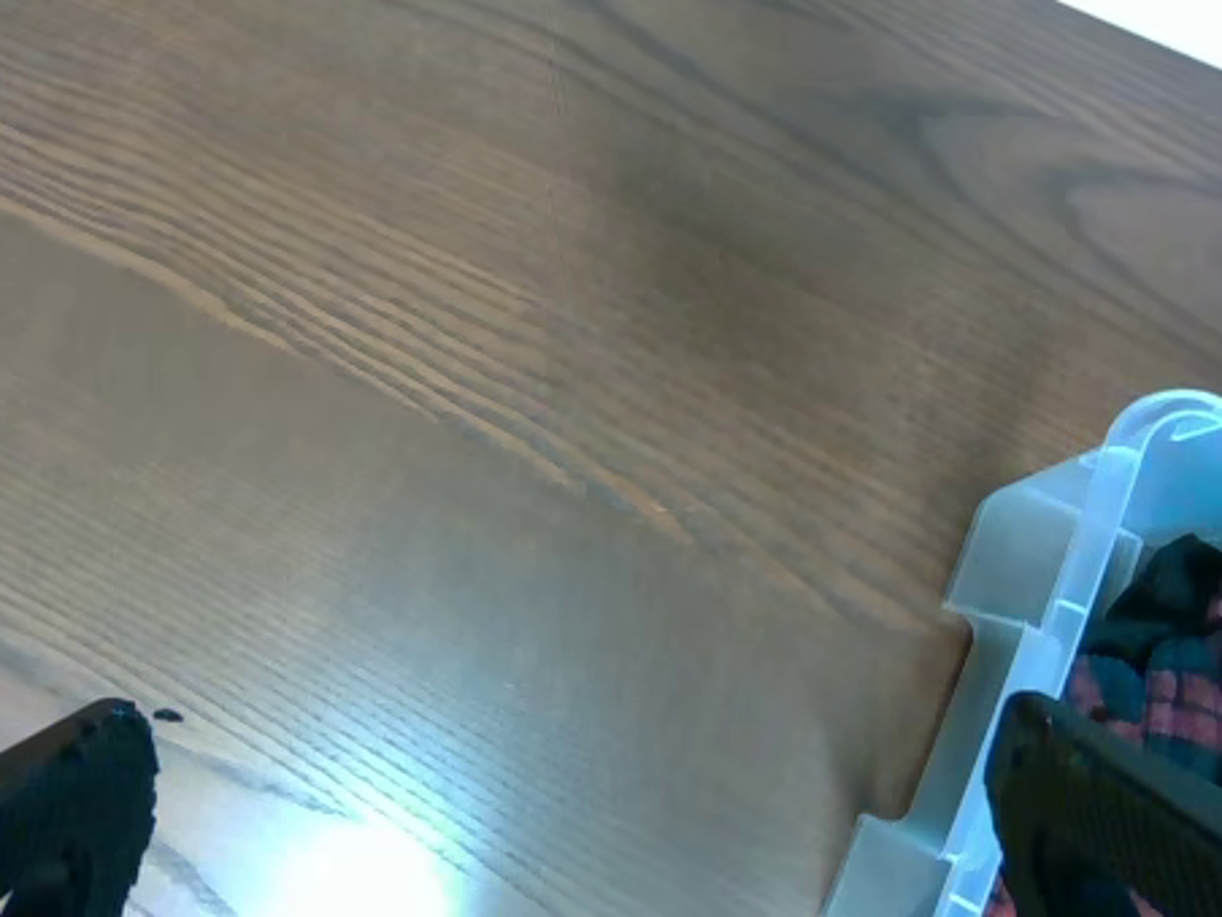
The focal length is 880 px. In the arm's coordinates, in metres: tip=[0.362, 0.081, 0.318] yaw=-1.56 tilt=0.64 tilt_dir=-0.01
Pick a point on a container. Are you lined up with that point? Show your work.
Container: at (1204, 469)
Spot straight below the gripper: (536, 631)
Offset right in the picture ~ 0.250 m
Offset up in the picture ~ 0.064 m
Picture right, in the arm's axes = (cos(yaw), sin(yaw)) = (cos(-1.56), sin(-1.56)) = (0.011, -1.000)
Picture up, in the arm's axes = (-sin(yaw), cos(yaw)) = (1.000, 0.011)
Move = offset right * picture right + offset up * picture up = 0.250 * (0.011, -1.000) + 0.064 * (1.000, 0.011) = (0.067, -0.249) m
New position = tip + move = (0.362, 0.081) + (0.067, -0.249) = (0.429, -0.168) m
Distance to move = sqrt(0.067**2 + (-0.249)**2) = 0.258 m
Lined up (within 0.02 m)? 0.258 >= 0.02, so no
